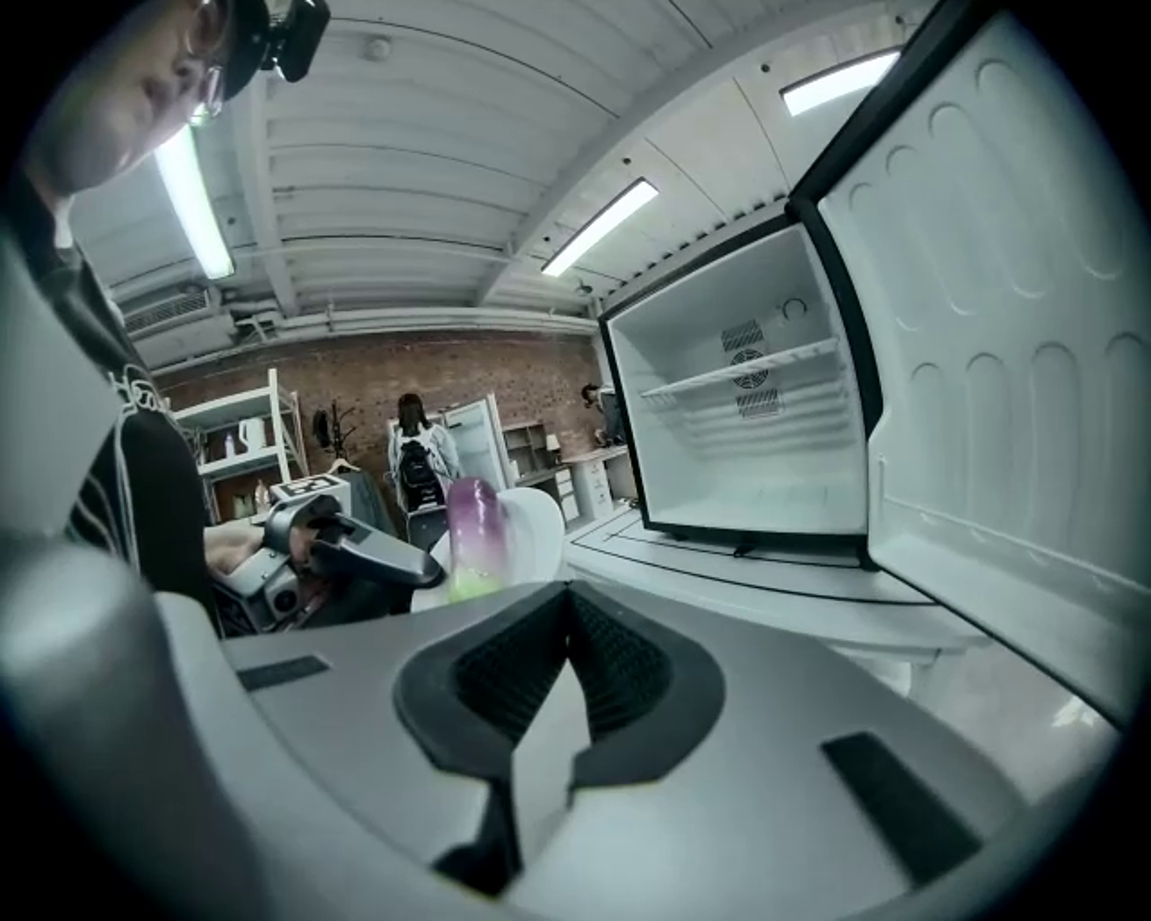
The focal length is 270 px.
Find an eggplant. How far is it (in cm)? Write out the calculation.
Location: (477, 526)
Opposite edges: (450, 539), (506, 538)
Size in the image = √((506 - 450)² + (539 - 538)²) = 56 px
Real size ≈ 3.7 cm
Distance = focal length × real size / size in the image = 270 × 3.7 / 56 = 17.8 cm
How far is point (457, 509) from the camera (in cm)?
19.0
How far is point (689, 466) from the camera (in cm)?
63.5
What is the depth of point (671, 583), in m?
0.397
